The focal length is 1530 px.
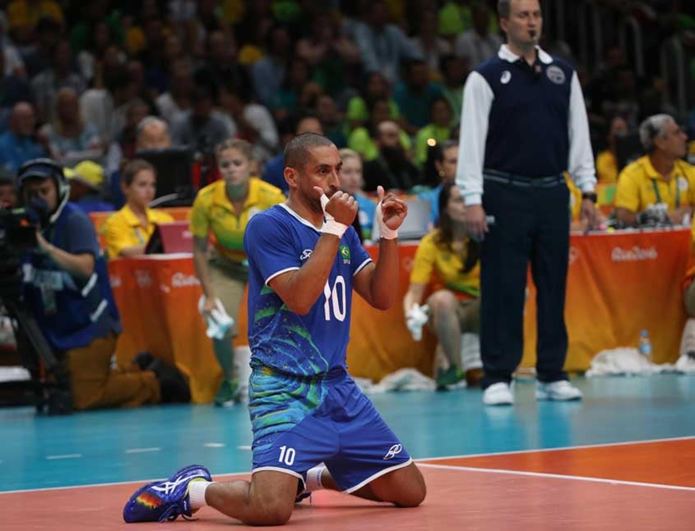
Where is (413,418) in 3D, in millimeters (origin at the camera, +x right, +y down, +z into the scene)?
(385, 896, 8961)

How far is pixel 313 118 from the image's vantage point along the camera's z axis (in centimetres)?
1466

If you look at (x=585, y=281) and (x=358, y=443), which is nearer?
(x=358, y=443)

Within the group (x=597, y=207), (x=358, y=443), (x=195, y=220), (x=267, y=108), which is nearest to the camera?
(x=358, y=443)

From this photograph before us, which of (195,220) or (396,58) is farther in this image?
(396,58)

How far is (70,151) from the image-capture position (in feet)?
51.7

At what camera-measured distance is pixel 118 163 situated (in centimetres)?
1502

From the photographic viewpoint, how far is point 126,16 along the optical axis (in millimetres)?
17547

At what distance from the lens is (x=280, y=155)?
13.0 m

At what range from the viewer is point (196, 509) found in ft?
18.1

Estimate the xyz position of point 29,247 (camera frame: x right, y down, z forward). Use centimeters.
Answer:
(-207, -12, 996)

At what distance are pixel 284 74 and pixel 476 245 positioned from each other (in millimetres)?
7381

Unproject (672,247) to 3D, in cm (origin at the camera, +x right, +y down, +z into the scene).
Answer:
(247, -14, 1164)

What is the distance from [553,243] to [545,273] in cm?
20

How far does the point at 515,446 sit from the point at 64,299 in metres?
4.17

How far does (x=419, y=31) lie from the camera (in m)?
19.9

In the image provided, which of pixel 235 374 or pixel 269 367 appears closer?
pixel 269 367

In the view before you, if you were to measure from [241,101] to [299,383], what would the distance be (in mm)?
11795

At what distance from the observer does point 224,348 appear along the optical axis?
1051 cm

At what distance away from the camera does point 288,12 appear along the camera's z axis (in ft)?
61.6

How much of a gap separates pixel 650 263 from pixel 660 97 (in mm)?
7935

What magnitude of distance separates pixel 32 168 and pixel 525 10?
348cm

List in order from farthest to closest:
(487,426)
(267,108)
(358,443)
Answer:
(267,108), (487,426), (358,443)
